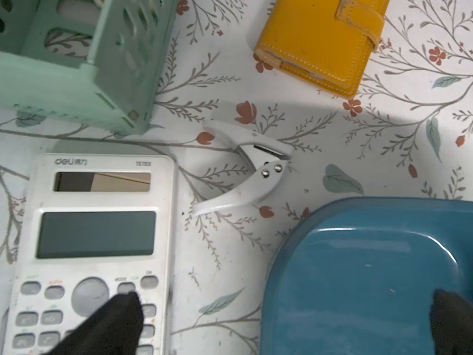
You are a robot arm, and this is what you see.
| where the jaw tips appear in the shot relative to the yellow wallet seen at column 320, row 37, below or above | below |
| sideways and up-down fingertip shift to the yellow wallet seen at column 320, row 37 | right 27 millimeters; up 47 millimeters |
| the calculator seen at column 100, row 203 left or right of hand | left |
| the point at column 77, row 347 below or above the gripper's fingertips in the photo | below |
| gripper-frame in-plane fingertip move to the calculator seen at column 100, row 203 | left 101 millimeters; down 22 millimeters |
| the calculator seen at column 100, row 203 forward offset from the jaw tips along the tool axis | 75 millimeters |
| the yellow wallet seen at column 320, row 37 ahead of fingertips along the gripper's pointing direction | 156 millimeters |
